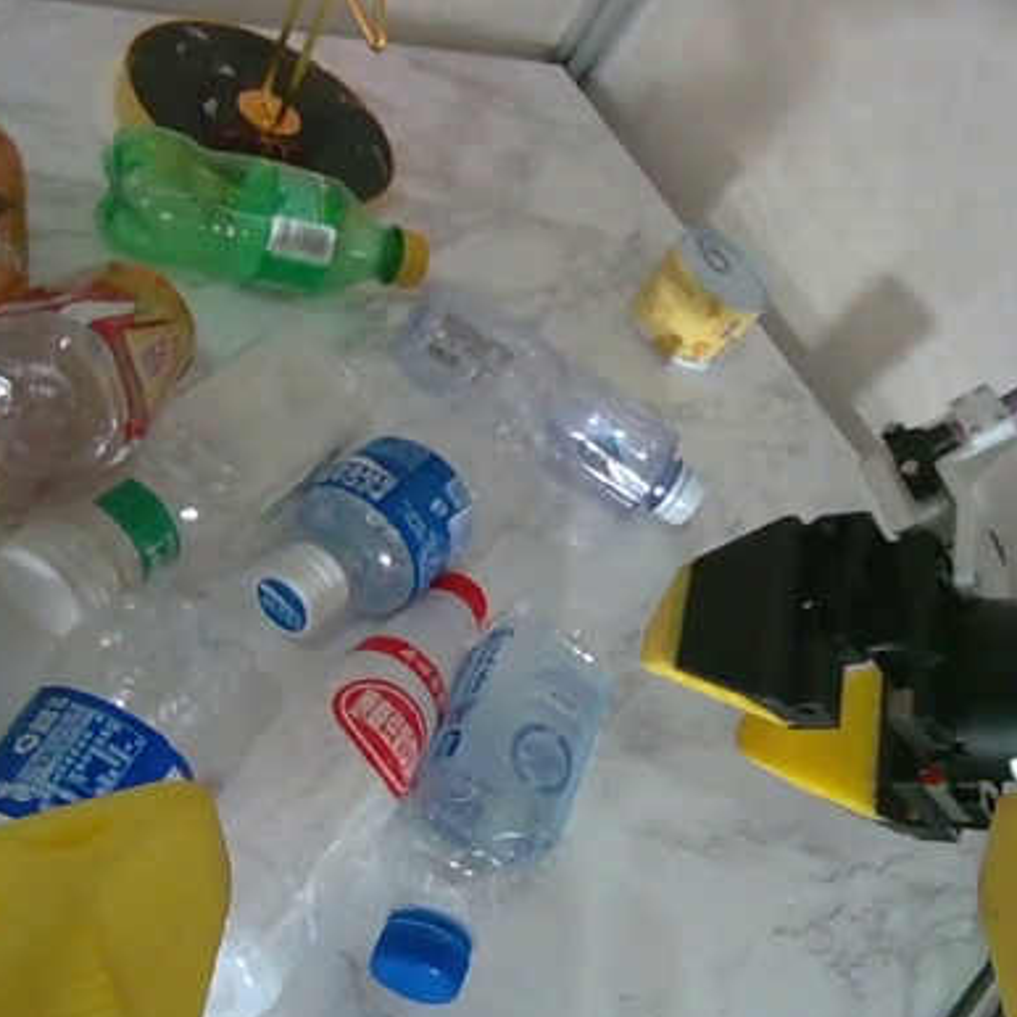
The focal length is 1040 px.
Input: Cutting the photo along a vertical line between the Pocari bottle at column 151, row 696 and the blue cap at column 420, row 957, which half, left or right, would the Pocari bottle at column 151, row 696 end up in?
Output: Left.
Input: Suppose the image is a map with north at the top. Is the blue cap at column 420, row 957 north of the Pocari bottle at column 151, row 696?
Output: No.
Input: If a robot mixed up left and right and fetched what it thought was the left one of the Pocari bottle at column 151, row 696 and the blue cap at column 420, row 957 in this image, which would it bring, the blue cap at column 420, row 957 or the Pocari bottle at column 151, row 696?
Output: The blue cap.
